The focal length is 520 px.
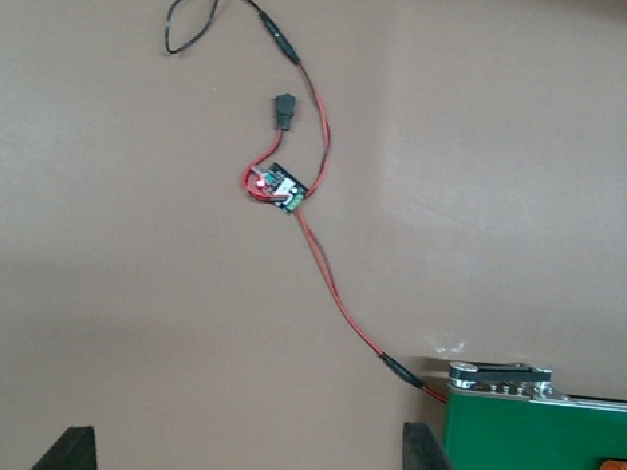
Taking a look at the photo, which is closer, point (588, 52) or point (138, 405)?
point (138, 405)

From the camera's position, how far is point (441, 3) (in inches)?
22.97

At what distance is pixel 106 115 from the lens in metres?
0.549

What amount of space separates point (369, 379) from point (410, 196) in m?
0.212

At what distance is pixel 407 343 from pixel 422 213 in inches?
5.82

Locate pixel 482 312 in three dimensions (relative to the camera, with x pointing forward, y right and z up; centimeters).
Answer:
(60.2, 19.3, -8.9)

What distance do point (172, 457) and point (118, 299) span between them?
0.615ft

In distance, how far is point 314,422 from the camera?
1.921 ft

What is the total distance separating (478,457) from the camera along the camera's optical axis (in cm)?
53.8

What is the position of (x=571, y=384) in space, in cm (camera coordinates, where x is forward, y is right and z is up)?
(61.6, 30.0, -17.5)

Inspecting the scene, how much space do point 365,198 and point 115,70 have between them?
12.00 inches

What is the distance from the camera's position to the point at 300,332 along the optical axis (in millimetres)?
580

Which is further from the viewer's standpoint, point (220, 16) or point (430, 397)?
point (430, 397)

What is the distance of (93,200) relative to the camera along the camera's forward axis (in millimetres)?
551

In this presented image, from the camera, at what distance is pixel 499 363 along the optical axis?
60.6cm

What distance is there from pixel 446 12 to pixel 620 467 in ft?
1.677

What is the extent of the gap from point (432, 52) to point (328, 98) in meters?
0.126

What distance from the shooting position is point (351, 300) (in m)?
0.585

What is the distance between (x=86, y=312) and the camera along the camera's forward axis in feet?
1.818

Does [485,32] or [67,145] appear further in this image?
[485,32]

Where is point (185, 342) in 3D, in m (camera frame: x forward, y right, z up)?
(0.567, -0.142, -0.119)
